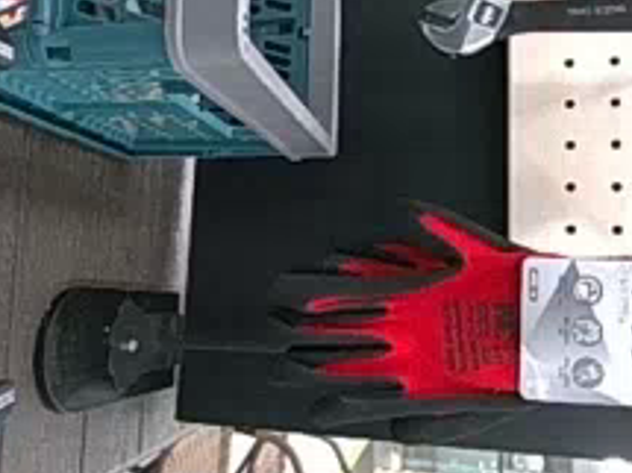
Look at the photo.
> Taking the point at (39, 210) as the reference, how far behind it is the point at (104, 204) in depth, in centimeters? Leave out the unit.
7.1
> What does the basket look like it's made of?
It seems to be made of plastic.
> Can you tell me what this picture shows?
A black surface holds red and black work gloves with a tag, a teal and gray basket, part of an adjustable wrench and a pale board with holes, with a dark gripper part at the left edge.
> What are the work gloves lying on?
A black surface
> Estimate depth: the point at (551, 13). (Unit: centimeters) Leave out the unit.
36.4
